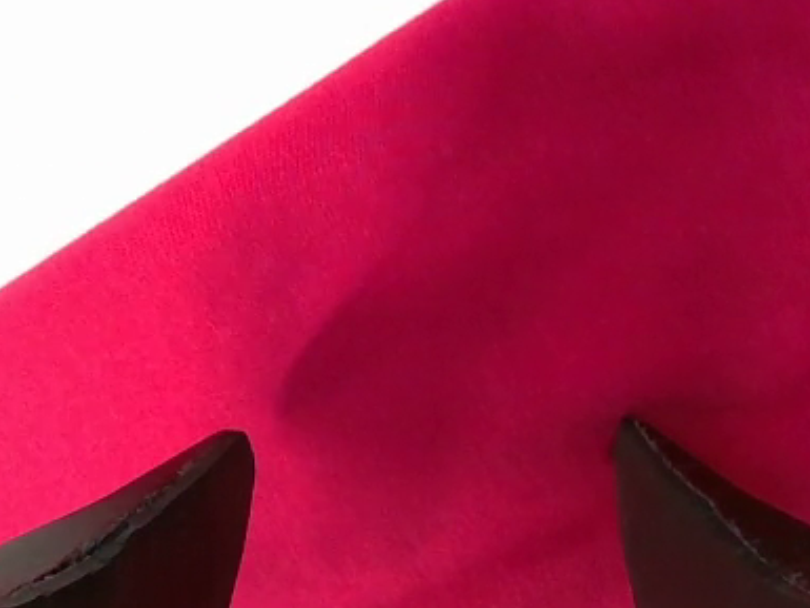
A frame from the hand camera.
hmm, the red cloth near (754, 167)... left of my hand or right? right
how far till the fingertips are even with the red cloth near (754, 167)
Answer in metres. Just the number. 0.020
